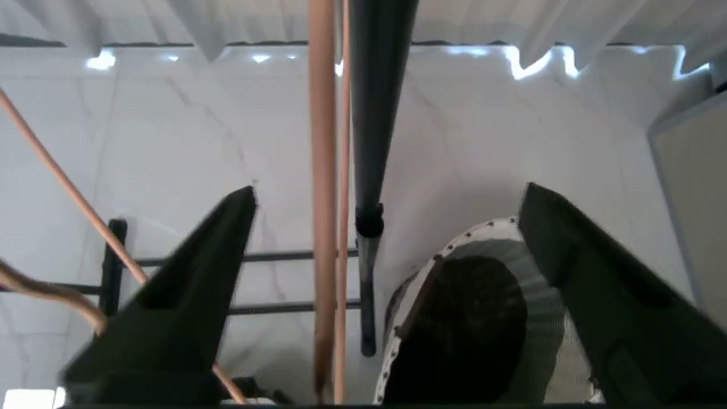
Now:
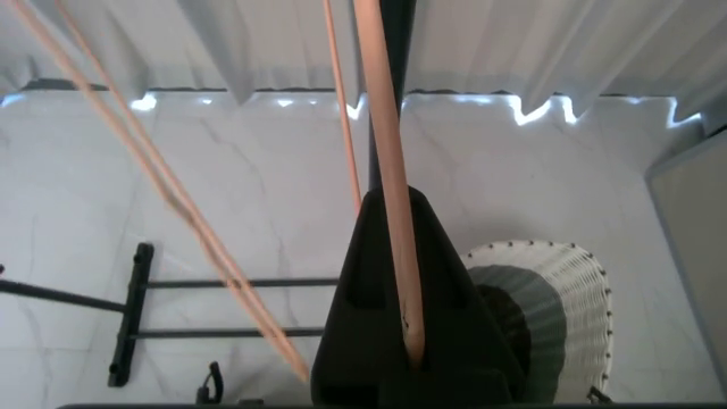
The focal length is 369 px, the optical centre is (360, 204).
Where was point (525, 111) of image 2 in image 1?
[523, 64]
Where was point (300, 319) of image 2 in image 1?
[288, 294]
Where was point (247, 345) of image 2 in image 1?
[234, 323]
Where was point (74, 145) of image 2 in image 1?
[25, 112]
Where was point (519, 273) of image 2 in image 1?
[518, 245]
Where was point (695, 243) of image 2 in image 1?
[695, 205]
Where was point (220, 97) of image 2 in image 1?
[188, 52]
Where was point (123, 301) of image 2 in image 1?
[98, 283]
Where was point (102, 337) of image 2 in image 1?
[80, 320]
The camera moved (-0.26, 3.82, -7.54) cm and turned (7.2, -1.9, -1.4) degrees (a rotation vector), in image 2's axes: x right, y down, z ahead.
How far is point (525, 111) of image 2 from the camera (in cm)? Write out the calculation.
Match in image 1: (523, 64)
Lens distortion: small
Without the rotation = (523, 64) rotated by (-7.2, 1.9, 1.4) degrees = (534, 117)
Shift in x = 534 − 525 = 9 px, too small to triangulate
Depth by eye ≈ 129.1 cm
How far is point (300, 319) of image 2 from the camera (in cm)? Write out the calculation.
Match in image 1: (288, 294)
Lens distortion: small
Without the rotation = (288, 294) rotated by (-7.2, 1.9, 1.4) degrees = (295, 342)
Shift in y = 342 − 319 = 23 px
Pixels from centre = 342 − 204 = 138 px
Depth = (focal length × move down − pixels from centre × move ahead) ÷ shift = (369 × 3.82 − 138 × (-7.54)) ÷ 23 = (1409.58 − (-1040.52)) ÷ 23 = 2450.1 ÷ 23 = 106.5 cm
